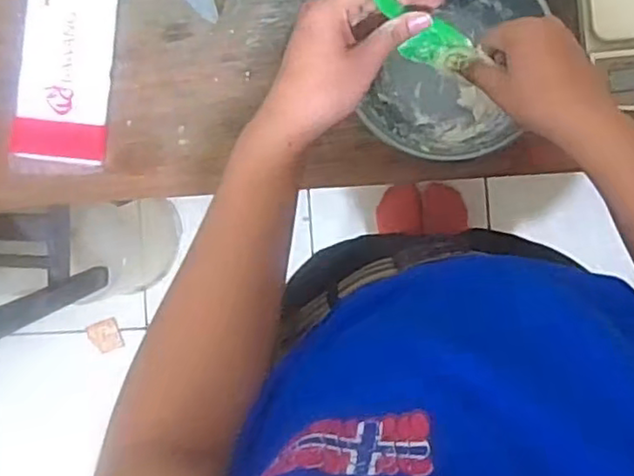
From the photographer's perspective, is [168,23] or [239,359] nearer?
[239,359]

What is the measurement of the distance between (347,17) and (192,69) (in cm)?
30.4

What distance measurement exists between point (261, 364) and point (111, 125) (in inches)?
15.28

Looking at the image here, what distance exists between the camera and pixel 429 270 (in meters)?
0.471

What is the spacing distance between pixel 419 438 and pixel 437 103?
0.448 meters

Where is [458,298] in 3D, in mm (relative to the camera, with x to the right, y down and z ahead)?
(92, 36, 417)

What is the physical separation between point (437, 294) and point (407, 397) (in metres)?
0.109

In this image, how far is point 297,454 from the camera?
296 mm

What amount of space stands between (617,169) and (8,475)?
1653mm

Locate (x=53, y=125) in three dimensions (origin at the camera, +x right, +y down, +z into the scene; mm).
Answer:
(-288, -129, 713)

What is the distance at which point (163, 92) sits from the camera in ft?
2.317

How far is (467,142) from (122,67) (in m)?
0.390

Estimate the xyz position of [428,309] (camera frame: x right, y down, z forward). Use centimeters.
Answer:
(7.2, 4.3, 41.7)

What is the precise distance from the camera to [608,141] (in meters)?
0.449

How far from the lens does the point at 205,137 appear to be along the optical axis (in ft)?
2.353

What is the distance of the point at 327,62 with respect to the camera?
0.439 metres

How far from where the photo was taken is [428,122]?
682mm

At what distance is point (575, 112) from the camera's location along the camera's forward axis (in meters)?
0.465

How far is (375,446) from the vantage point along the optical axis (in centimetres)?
30.4

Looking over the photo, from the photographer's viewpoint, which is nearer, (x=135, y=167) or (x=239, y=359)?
(x=239, y=359)

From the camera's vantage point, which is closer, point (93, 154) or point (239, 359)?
point (239, 359)
